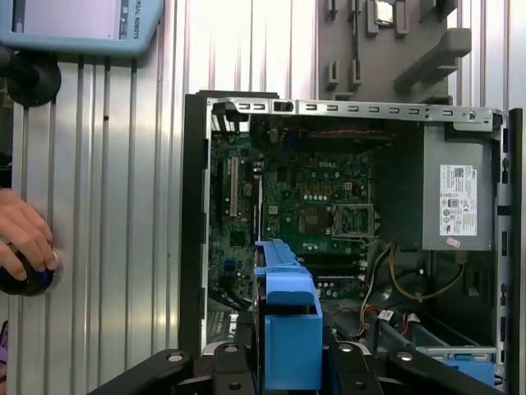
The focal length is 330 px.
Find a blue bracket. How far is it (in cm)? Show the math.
Position in the image: (292, 335)
Opposite edges: (264, 317), (321, 312)
Size in the image = √((321 − 264)² + (317 − 312)²) = 57 px
Real size ≈ 2.2 cm
Depth = focal length × real size / size in the image = 330 × 2.2 / 57 = 12.7 cm
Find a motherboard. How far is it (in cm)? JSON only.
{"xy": [306, 199], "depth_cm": 49.0}
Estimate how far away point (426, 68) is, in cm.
43.6
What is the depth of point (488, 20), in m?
0.53
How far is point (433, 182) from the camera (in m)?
0.36
